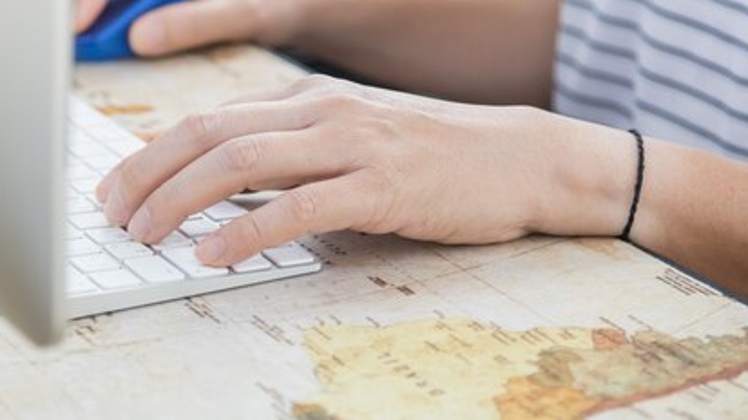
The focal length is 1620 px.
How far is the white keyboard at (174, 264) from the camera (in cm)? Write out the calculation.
Opposite edges: (66, 264), (321, 264)
Actual size ≈ 12.8 cm
Apparent size = 321 − 66 = 255 px
Depth = focal length × actual size ÷ apparent size = 1620 × 12.8 ÷ 255 = 81.3 cm
